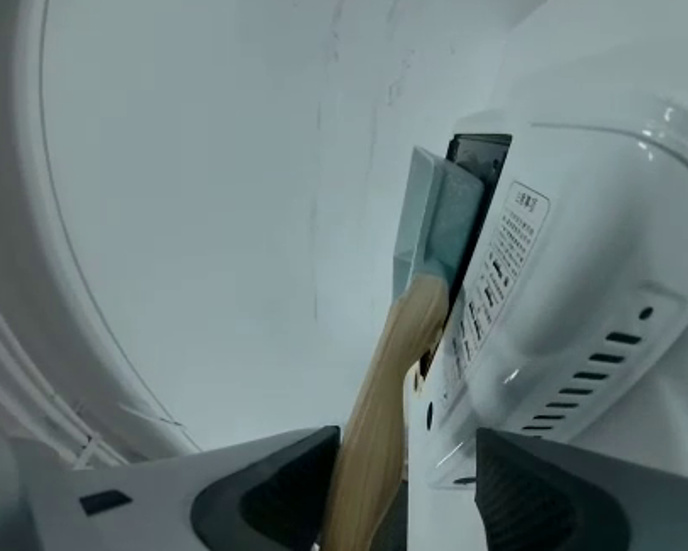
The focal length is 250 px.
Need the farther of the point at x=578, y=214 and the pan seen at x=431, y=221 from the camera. The pan seen at x=431, y=221.
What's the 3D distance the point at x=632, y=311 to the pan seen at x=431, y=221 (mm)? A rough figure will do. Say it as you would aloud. One hundred eighteen millimetres.
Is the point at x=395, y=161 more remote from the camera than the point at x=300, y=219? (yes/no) No.
